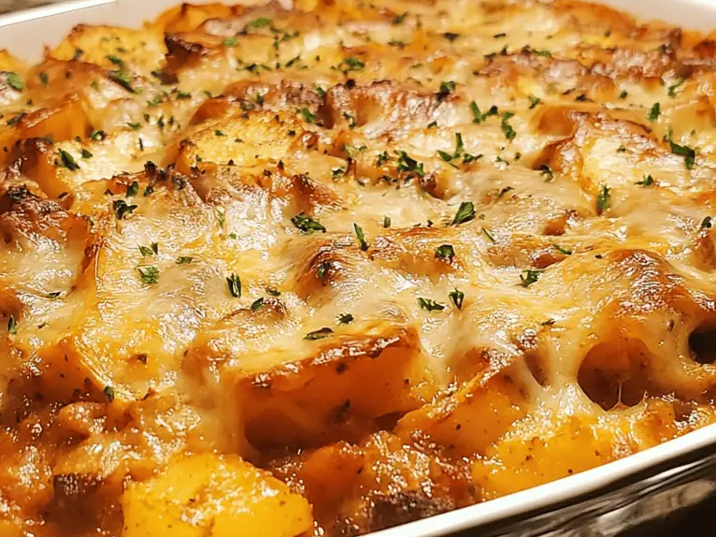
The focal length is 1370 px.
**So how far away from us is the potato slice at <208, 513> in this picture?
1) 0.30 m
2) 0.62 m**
1

